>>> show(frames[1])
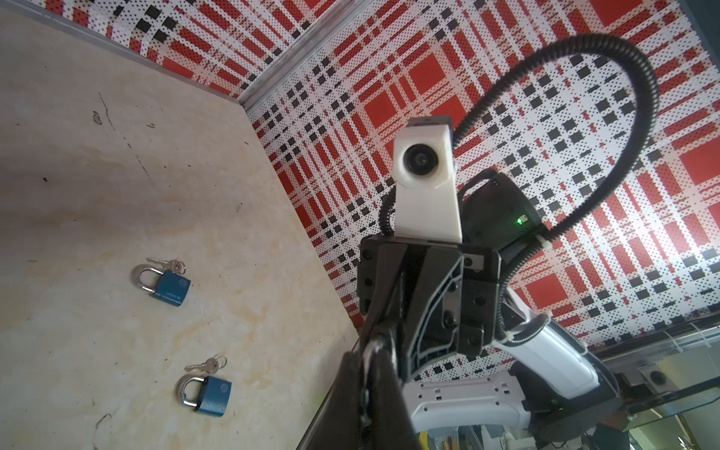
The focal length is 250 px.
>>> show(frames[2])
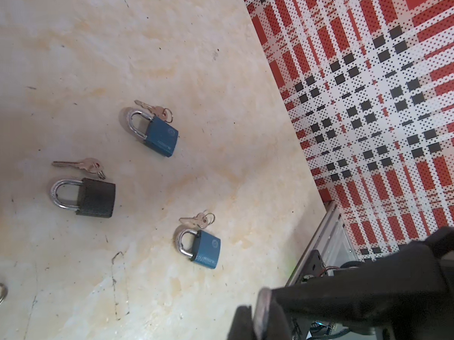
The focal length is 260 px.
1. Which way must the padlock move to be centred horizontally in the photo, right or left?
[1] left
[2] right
[2]
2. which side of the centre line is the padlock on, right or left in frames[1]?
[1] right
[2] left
[2]
